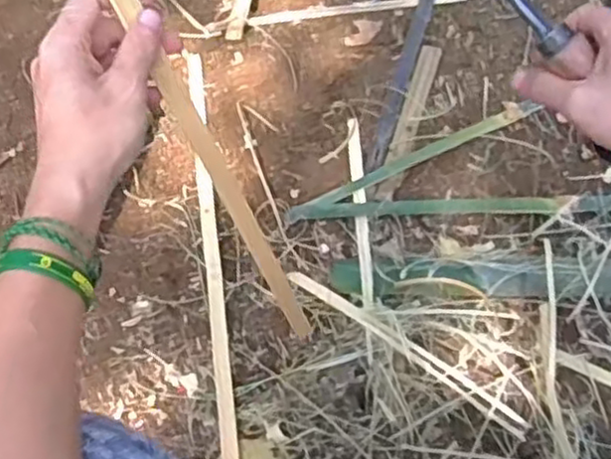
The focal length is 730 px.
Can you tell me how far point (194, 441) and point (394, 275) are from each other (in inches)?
12.24

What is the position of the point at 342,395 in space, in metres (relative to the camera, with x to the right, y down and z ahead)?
(0.044, 0.198, 0.868)

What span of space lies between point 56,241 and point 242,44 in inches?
30.57

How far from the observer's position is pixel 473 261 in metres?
0.887

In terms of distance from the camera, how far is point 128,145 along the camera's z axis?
1.402 feet

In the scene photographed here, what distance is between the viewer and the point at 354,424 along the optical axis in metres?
0.848

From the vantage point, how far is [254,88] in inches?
42.11

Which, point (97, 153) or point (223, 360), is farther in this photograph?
point (223, 360)

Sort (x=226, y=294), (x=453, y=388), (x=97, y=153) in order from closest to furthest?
(x=97, y=153) → (x=453, y=388) → (x=226, y=294)

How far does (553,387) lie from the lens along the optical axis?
0.841 meters

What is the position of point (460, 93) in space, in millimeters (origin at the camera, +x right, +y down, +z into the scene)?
(222, -194, 1061)

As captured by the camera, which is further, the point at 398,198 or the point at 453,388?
the point at 398,198

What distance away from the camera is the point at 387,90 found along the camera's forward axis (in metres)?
1.046

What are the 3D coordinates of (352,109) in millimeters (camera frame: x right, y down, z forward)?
(66, -170, 1049)

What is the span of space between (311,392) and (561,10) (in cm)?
70.9

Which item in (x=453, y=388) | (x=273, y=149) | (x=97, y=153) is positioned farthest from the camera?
(x=273, y=149)

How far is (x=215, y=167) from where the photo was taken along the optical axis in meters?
0.551

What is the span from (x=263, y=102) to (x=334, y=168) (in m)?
0.146

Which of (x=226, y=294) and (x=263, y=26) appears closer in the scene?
(x=226, y=294)

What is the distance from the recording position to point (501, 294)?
91.0 cm

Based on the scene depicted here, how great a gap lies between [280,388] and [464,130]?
44.7 cm

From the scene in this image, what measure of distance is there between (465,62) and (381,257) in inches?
13.39

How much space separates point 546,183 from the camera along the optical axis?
1.001 meters
